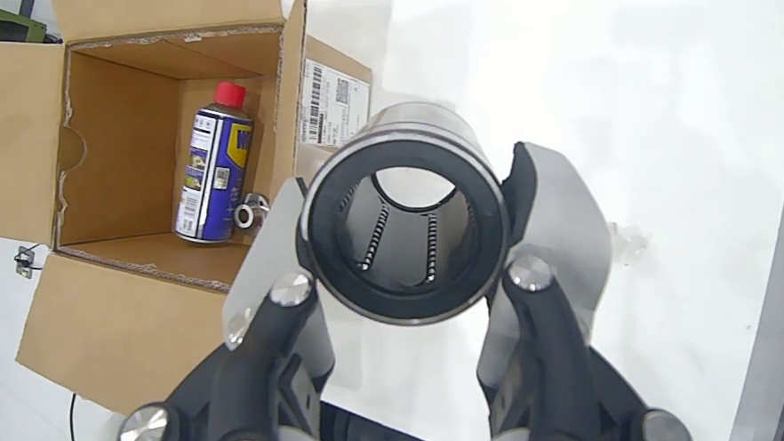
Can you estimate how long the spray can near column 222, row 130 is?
Looks like 19.3 centimeters.
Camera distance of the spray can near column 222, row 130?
It's about 49.3 centimeters away.
